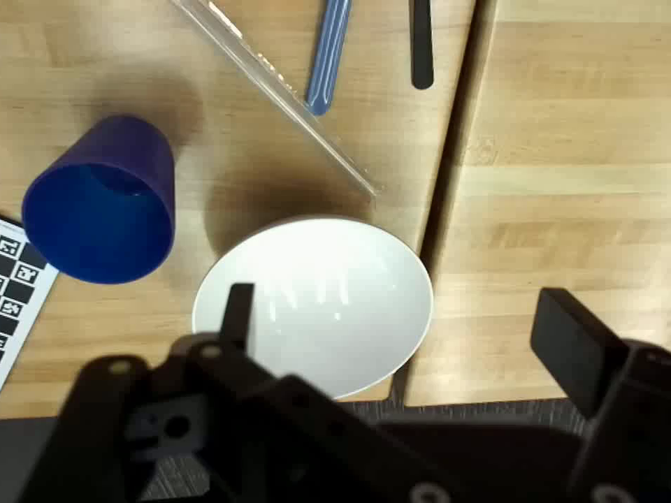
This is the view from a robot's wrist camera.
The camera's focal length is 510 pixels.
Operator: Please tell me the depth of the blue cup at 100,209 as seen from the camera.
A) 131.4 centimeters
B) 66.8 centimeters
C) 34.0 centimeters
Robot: C)
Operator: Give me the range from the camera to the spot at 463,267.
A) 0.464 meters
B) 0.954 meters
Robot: A)
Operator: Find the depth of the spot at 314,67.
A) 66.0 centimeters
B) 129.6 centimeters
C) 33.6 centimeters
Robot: C)
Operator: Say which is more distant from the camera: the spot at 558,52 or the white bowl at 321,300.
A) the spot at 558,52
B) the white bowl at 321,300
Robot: B)
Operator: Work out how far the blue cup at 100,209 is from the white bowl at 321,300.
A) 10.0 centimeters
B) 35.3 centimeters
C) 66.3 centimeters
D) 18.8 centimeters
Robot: D)
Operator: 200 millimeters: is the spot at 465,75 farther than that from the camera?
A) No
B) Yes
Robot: B)
